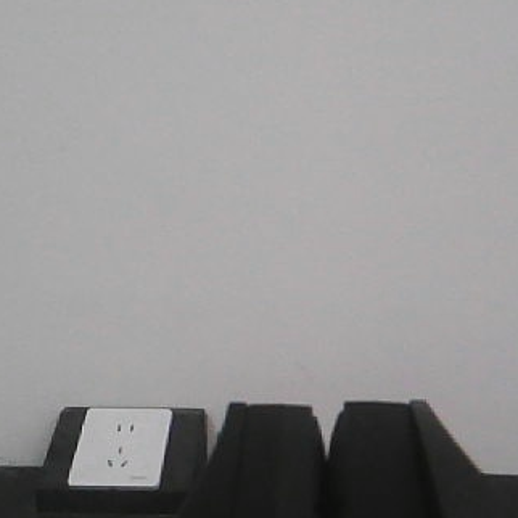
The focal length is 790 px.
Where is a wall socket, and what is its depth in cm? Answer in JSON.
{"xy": [121, 448], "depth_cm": 76.4}
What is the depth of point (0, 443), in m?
0.817
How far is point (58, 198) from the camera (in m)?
0.766
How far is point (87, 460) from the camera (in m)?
0.753
